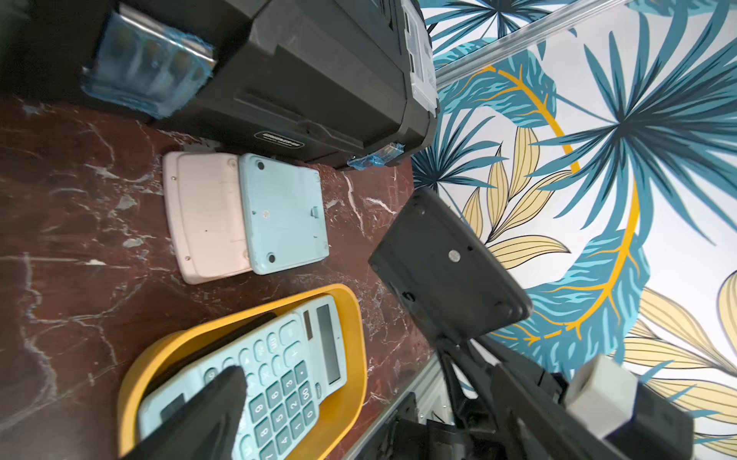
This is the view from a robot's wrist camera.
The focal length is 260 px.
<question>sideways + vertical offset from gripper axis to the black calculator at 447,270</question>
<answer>6.5 centimetres right; 3.4 centimetres down</answer>
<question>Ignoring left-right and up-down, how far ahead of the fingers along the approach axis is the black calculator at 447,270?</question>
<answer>11.0 centimetres</answer>
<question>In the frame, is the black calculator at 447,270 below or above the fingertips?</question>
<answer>above</answer>
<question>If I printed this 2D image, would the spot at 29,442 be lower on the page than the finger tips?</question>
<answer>yes</answer>
